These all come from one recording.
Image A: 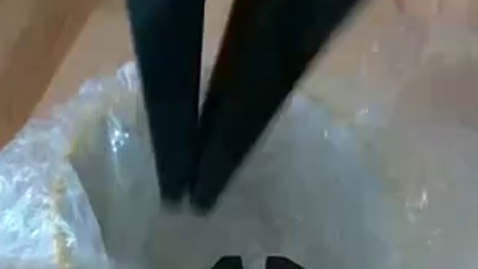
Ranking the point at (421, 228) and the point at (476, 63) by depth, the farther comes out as the point at (476, 63).
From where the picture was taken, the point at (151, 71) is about 3.8 inches away.
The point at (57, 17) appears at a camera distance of 11.3 inches.
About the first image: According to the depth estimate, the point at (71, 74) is 10.6 inches from the camera.
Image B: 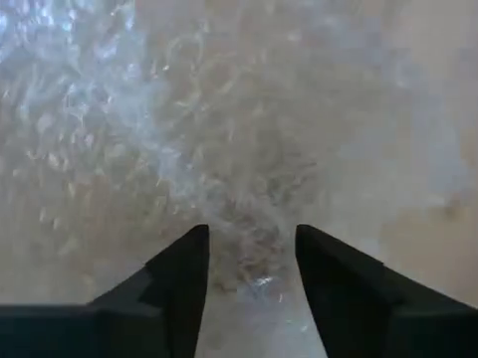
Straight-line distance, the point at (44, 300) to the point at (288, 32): 5.2 inches.
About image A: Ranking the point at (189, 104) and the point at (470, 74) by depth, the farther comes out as the point at (470, 74).
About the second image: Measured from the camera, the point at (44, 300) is 4.0 inches away.
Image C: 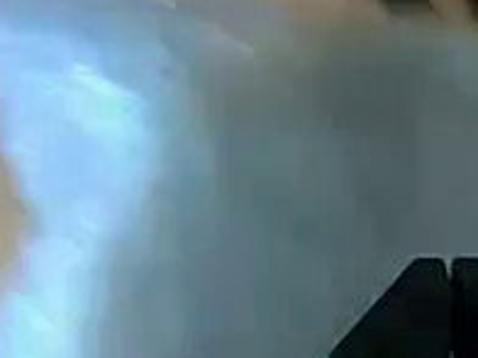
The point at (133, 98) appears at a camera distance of 8.7 inches.
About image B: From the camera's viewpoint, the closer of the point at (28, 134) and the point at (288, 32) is the point at (28, 134).
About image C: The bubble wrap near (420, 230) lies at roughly 8.4 inches from the camera.
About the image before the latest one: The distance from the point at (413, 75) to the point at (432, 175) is 2.1 inches.
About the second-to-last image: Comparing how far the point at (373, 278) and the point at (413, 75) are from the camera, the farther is the point at (413, 75).
